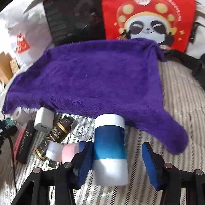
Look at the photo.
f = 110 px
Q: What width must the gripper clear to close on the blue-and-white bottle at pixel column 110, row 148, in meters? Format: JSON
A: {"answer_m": 0.031}
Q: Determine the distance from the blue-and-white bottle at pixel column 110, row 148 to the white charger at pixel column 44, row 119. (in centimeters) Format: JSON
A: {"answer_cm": 10.8}
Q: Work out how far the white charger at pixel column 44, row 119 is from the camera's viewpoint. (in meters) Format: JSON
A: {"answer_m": 0.132}
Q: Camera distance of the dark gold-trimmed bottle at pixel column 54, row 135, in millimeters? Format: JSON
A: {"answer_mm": 134}
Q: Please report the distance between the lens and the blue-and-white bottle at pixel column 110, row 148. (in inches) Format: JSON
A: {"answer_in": 3.9}
